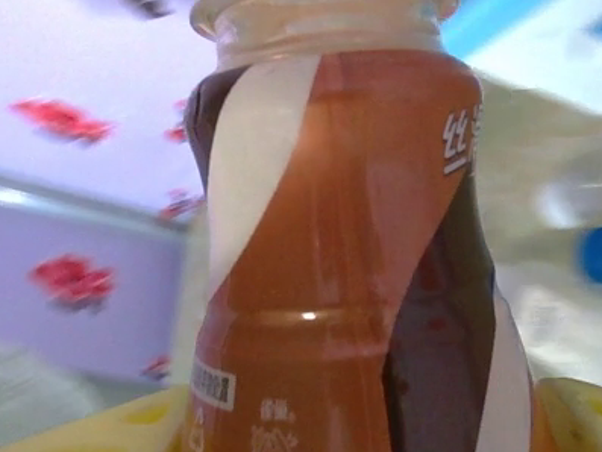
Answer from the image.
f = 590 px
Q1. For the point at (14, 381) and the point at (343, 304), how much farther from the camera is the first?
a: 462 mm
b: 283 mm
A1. b

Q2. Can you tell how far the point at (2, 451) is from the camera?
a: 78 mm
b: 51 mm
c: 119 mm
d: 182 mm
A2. a

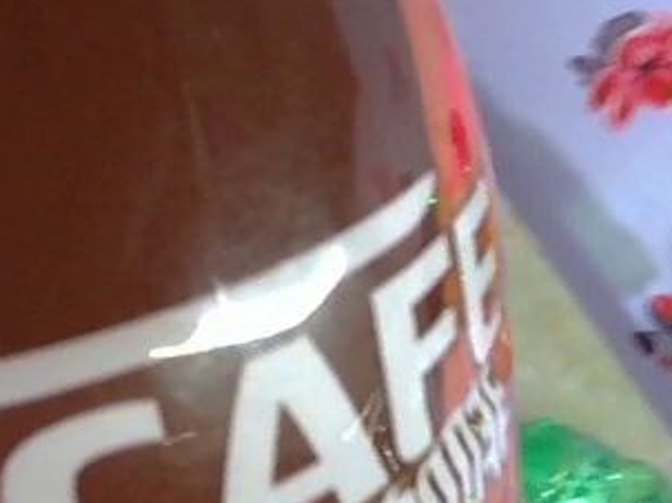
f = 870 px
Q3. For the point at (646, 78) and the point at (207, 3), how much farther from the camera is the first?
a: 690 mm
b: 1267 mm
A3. a

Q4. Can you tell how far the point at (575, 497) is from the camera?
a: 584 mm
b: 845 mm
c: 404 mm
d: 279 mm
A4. a

